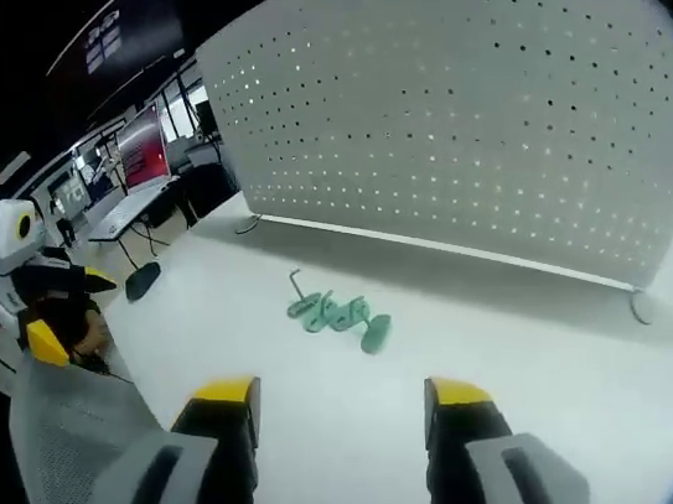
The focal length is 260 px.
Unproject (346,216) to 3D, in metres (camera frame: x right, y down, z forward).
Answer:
(0.015, -0.054, 0.391)

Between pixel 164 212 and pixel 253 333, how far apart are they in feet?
12.794

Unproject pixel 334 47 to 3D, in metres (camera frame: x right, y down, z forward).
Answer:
(-0.003, -0.231, 0.229)

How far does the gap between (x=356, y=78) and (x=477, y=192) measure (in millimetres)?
186

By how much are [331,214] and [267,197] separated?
14.0 centimetres

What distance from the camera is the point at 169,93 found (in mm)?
4417

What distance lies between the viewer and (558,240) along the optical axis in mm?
227

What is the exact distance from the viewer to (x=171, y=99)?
4.349 metres

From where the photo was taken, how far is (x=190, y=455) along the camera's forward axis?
0.045 meters

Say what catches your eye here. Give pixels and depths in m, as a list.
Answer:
- white perforated pegboard [471,114]: 0.209 m

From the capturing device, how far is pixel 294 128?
33.4 centimetres

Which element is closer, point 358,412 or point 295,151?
point 358,412

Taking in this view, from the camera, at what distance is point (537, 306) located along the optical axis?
0.741 ft

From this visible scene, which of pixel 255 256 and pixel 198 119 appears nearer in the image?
pixel 255 256

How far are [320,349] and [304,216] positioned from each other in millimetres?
250

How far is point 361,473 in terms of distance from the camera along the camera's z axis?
150mm

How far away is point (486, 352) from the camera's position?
20.8cm

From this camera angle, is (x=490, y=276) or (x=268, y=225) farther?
(x=268, y=225)
